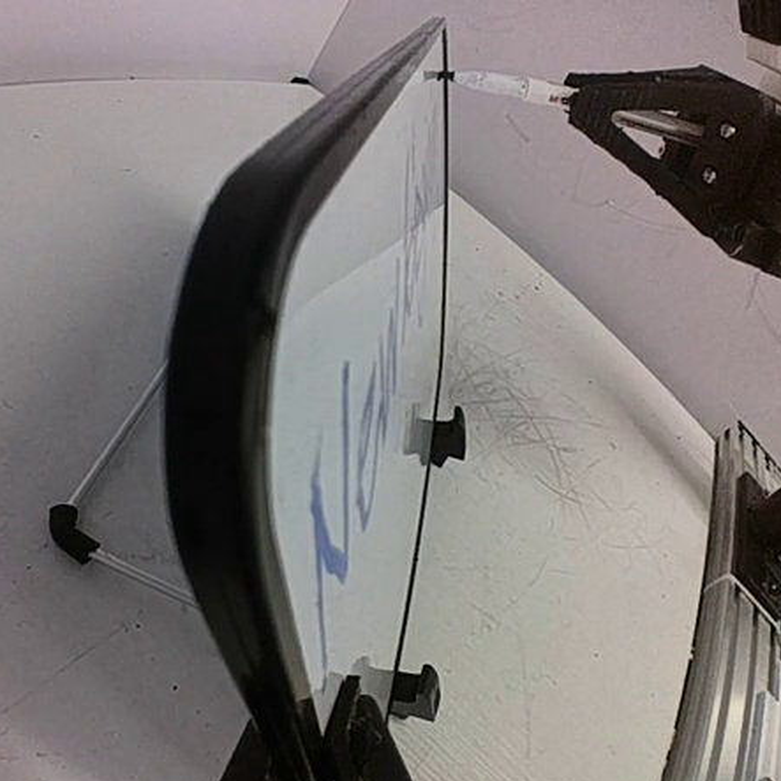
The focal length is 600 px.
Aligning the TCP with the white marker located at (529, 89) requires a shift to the right.
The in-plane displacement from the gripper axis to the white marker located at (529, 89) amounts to 3 inches to the right and 4 inches up.
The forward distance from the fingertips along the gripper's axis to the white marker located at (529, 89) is 7 inches.
